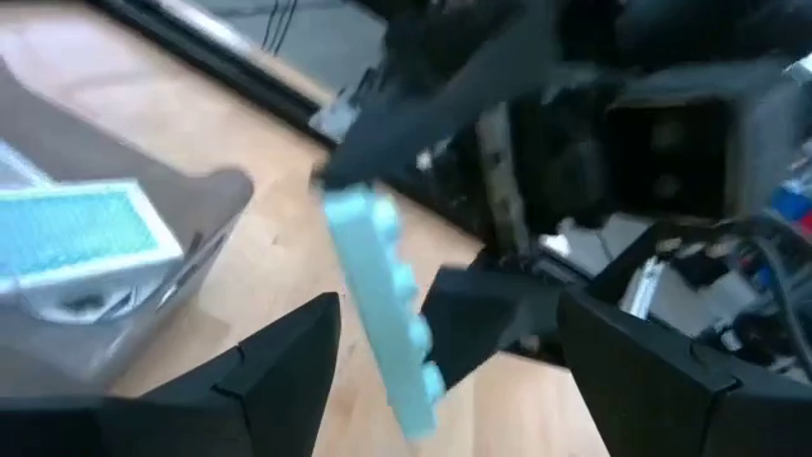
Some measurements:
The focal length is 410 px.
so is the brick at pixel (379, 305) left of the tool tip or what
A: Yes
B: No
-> A: Yes
